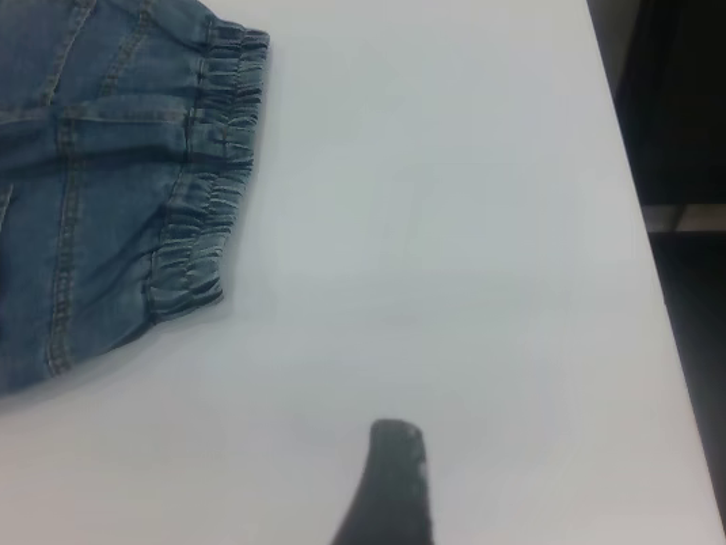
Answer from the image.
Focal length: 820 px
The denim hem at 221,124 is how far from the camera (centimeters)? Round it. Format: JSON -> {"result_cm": 52}
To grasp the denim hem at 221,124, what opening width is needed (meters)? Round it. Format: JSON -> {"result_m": 0.04}
